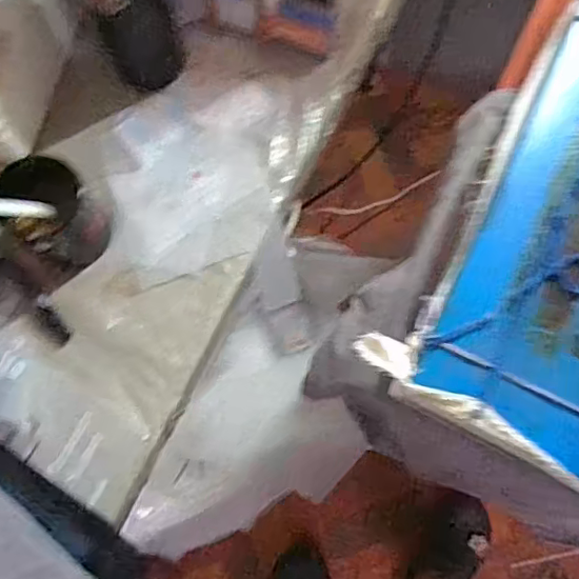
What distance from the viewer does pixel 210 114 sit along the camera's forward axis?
2.250 ft

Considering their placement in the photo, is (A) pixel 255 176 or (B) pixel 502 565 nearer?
(A) pixel 255 176

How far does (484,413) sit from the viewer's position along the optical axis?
364 millimetres

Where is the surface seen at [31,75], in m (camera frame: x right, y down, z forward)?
(-0.276, -0.229, 0.646)

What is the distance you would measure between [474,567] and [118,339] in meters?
0.985

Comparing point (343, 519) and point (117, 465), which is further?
point (343, 519)

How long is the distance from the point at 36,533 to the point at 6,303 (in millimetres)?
257

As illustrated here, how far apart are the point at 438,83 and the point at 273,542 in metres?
0.991

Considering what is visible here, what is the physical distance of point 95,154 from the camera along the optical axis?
0.653 m

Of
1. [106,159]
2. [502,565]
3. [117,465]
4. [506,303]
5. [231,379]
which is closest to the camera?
[506,303]

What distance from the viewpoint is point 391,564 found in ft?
4.237

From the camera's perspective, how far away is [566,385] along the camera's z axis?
37.2cm

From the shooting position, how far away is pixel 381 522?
1.320 meters

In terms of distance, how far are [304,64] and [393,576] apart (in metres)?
1.056

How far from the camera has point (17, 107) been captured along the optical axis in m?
0.646

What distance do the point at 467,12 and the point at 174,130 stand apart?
661mm

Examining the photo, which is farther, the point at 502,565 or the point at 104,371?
the point at 502,565

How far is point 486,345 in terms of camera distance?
1.231 ft

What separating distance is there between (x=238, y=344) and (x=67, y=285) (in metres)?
0.359

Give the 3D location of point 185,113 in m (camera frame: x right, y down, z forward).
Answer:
(-0.117, -0.200, 0.683)

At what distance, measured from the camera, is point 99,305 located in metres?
0.625

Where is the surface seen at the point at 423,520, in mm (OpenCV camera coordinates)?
(285, 488, 1307)

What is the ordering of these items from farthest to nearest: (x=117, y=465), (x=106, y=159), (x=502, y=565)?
(x=502, y=565)
(x=106, y=159)
(x=117, y=465)
